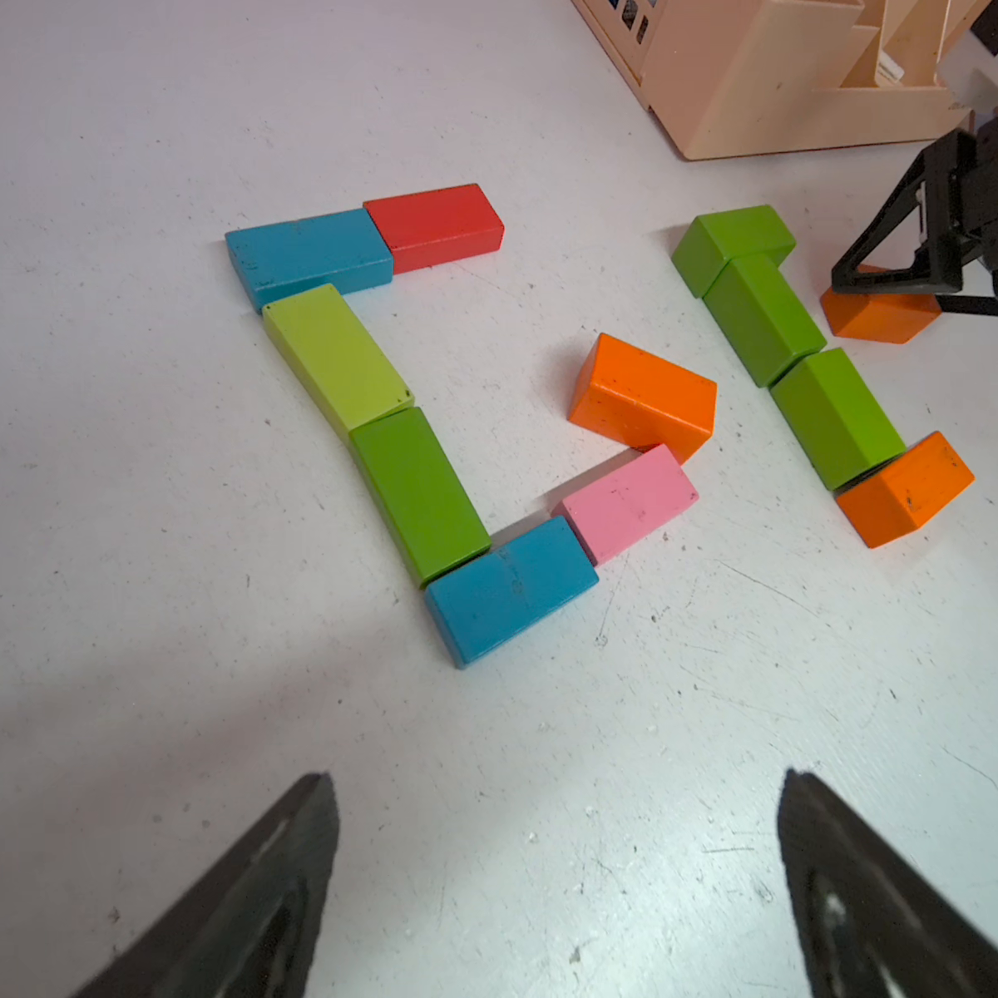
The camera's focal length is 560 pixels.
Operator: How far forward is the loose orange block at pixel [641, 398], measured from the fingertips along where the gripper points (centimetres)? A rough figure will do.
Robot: Around 17 cm to go.
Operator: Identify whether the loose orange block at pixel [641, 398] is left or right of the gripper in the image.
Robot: My answer: right.
